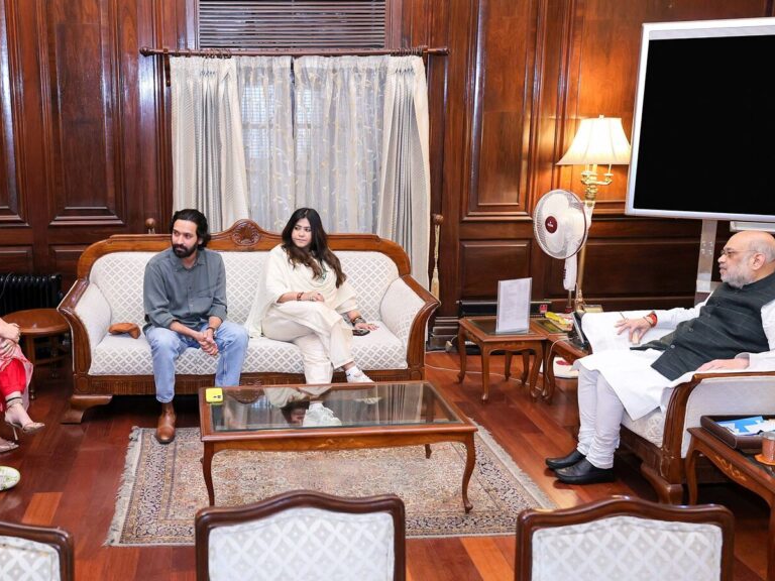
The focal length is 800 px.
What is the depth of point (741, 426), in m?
2.986
